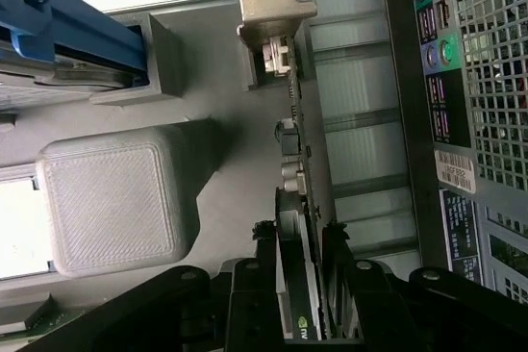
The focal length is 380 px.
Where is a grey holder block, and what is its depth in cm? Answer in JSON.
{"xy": [121, 190], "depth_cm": 7.4}
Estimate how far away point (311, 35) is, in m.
0.218
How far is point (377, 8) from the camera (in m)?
0.217
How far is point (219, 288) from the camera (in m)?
0.101
